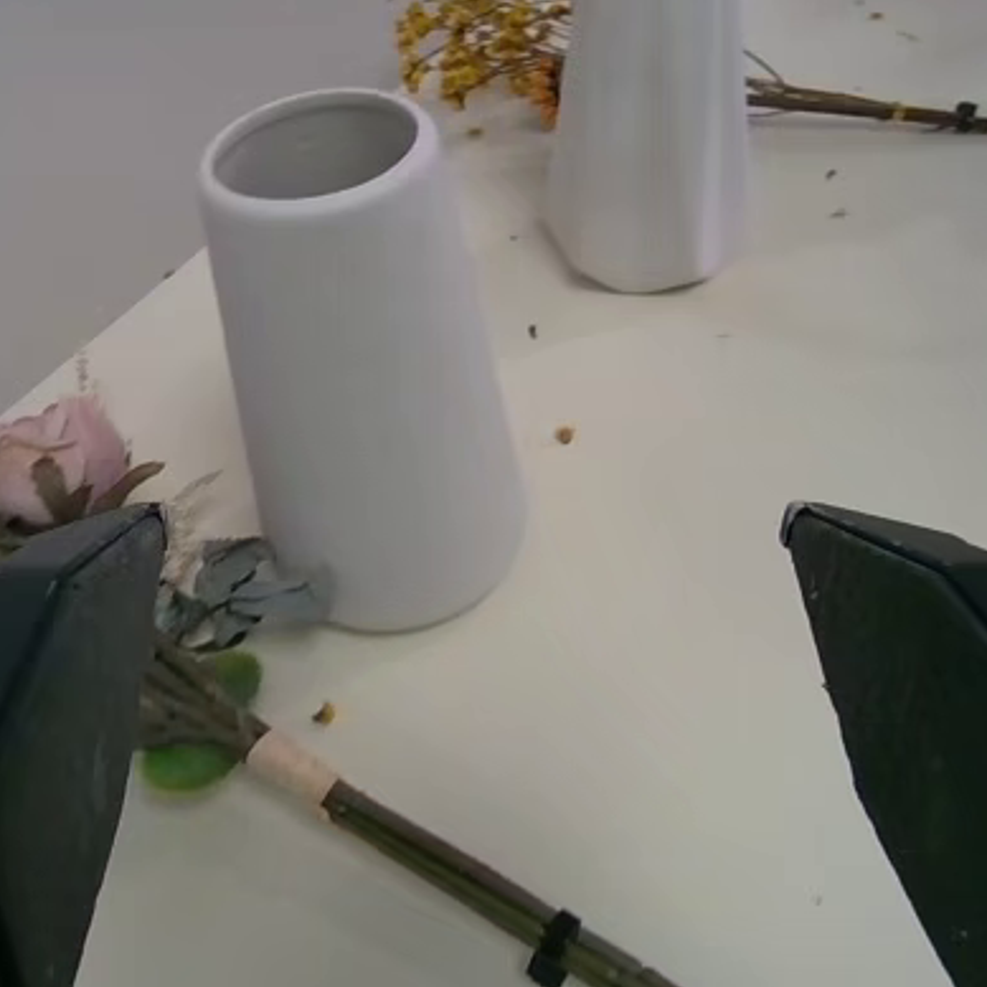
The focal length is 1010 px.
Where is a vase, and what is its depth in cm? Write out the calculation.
Position in the image: (645, 173)
Edges: (564, 71), (742, 71)
Apparent size = 742 - 564 = 178 px
Real size ≈ 5.8 cm
Depth = focal length * real size / apparent size = 1010 * 5.8 / 178 = 32.9 cm
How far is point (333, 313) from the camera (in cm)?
21.5
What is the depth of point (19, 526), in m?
0.273
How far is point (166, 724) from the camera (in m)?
0.256
